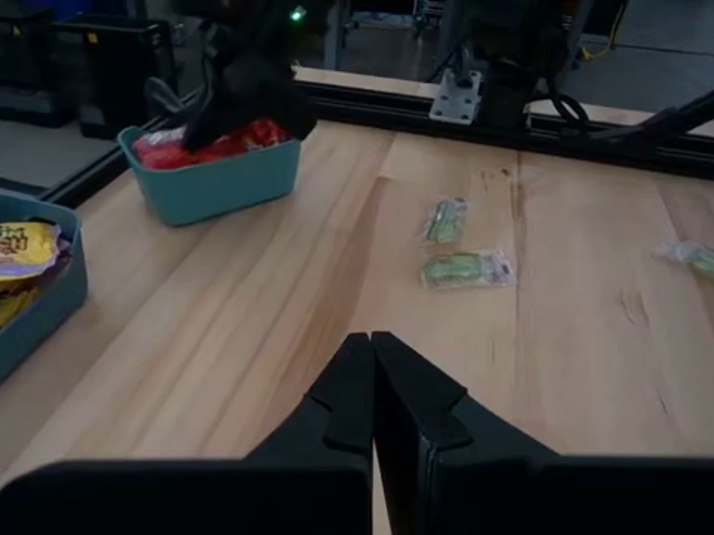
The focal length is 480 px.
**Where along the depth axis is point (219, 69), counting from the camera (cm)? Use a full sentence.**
The distance from the camera to point (219, 69) is 35.8 cm.

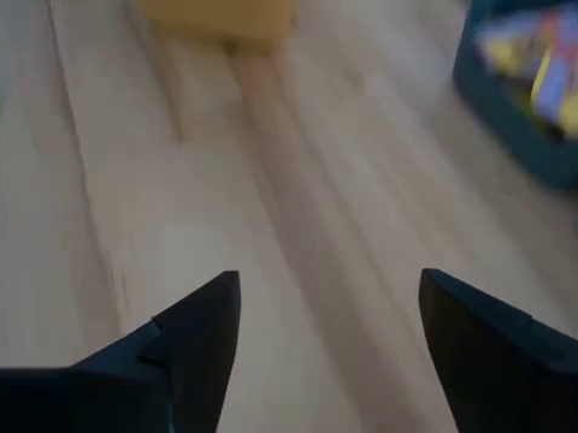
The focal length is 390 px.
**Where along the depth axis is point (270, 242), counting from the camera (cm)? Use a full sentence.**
The distance from the camera to point (270, 242) is 26.2 cm.

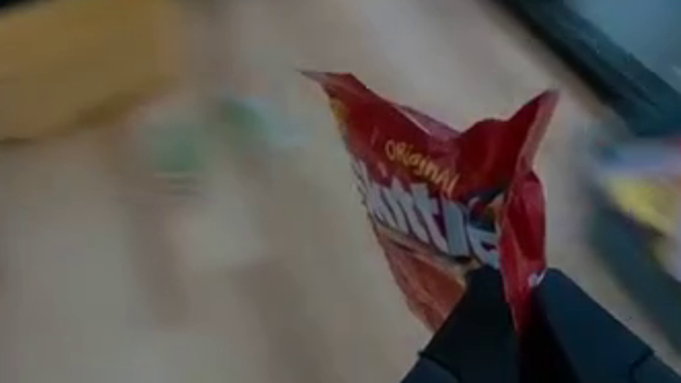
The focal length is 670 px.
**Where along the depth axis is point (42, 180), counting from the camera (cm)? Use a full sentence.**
The distance from the camera to point (42, 180) is 42.9 cm.

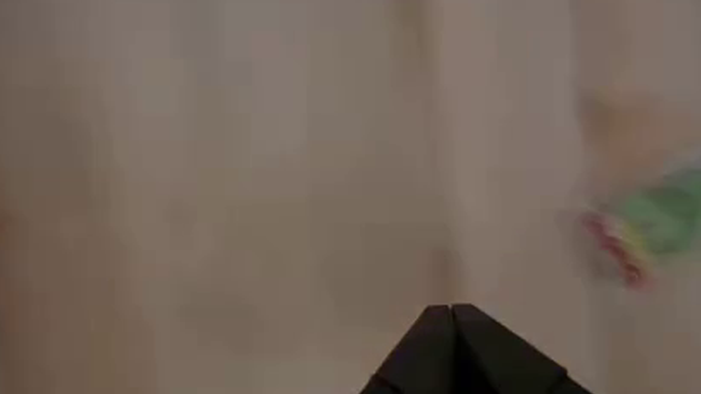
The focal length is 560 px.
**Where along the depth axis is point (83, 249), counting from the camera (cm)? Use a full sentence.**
The distance from the camera to point (83, 249) is 16.5 cm.

